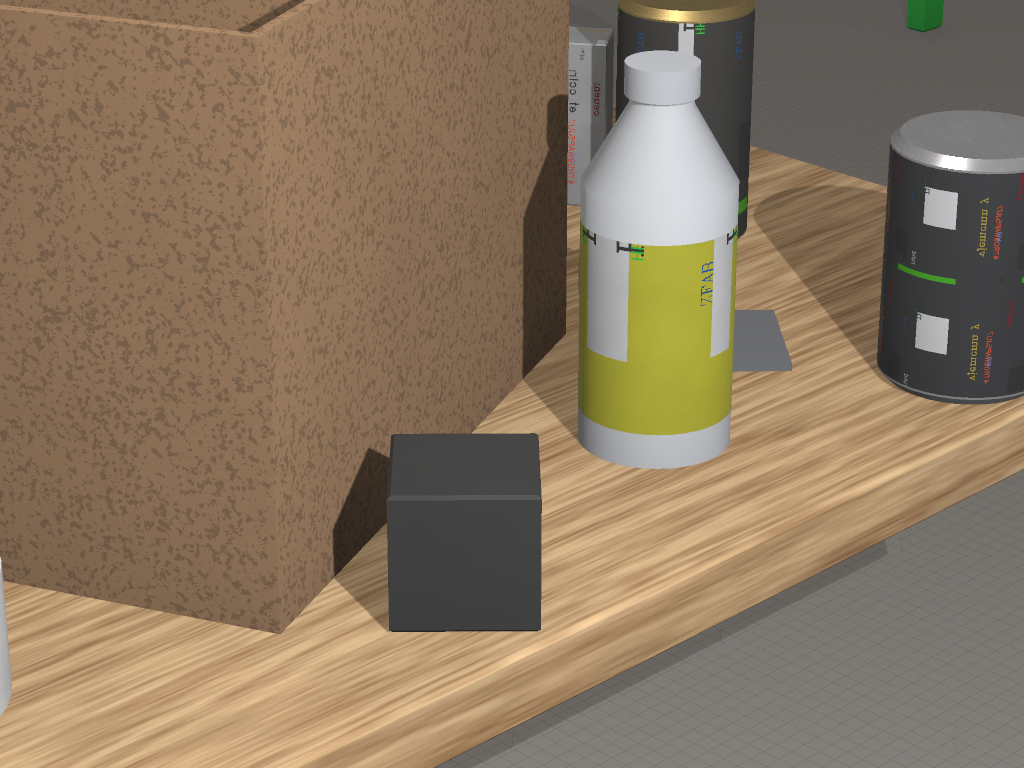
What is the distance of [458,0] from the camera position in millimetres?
1025

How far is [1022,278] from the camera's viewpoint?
111.3 centimetres

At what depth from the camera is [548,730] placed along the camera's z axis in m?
2.235

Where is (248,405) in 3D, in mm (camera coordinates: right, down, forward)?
(-91, 7, 919)

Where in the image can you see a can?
(955, 258)

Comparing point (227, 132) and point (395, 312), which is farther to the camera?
point (395, 312)

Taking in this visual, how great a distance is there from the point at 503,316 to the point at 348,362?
0.534 feet

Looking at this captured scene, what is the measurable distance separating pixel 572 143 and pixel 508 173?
0.250m

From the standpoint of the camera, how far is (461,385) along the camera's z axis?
1090 mm

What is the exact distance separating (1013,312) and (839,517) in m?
0.132

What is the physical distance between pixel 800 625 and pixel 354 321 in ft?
4.863

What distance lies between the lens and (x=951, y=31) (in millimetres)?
4159

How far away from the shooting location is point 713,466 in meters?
1.080

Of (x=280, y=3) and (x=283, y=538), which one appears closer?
(x=283, y=538)

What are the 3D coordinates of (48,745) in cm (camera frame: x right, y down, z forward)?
(-15.3, 12.0, 88.2)

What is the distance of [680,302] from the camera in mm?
1050

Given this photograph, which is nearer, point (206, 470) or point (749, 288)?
point (206, 470)

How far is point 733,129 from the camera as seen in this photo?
1.281 meters
